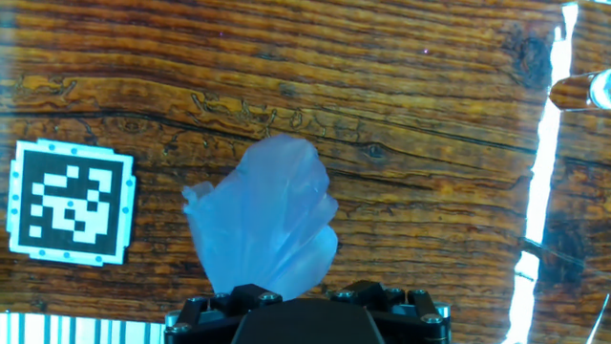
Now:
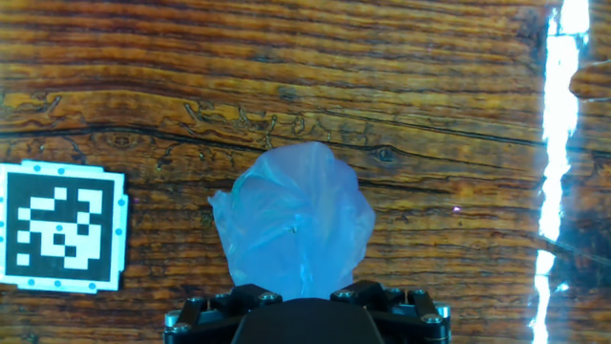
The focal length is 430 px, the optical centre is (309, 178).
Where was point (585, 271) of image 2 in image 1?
[551, 267]
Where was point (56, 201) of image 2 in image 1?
[69, 178]
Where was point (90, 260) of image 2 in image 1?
[97, 235]
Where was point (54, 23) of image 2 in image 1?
[73, 12]
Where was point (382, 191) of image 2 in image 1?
[370, 185]
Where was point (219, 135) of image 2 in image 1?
[222, 125]
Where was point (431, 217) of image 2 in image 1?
[414, 211]
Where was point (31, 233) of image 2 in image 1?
[44, 207]
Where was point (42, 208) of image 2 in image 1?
[55, 185]
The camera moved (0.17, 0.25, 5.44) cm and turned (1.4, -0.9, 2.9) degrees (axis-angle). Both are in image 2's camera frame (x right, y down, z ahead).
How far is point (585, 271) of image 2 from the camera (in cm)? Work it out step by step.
In image 1: (551, 267)
Lens distortion: small
Corrected for the turn = (551, 267) rotated by (-1.4, 0.9, -2.9) degrees = (566, 266)
Shift in x = 566 − 585 = -19 px
Pixels from centre = 566 − 309 = 257 px
Depth = (focal length × move right − pixels from centre × move ahead) / shift = (430 × 0.17 − 257 × 5.44) / (-19) = (73.1 − 1398.08) / (-19) = -1324.98 / (-19) = 69.7 cm
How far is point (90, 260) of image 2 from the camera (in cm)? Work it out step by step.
In image 1: (97, 235)
Lens distortion: small
Corrected for the turn = (97, 235) rotated by (-1.4, 0.9, -2.9) degrees = (108, 256)
Shift in x = 108 − 90 = 18 px
Pixels from centre = 108 − 309 = -201 px
Depth = (focal length × move right − pixels from centre × move ahead) / shift = (430 × 0.17 − (-201) × 5.44) / 18 = (73.1 − (-1093.44)) / 18 = 1166.54 / 18 = 64.8 cm
